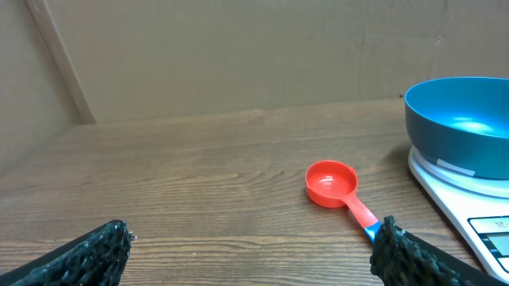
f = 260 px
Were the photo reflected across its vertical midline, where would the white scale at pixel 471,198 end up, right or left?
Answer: left
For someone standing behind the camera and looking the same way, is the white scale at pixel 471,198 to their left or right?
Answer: right
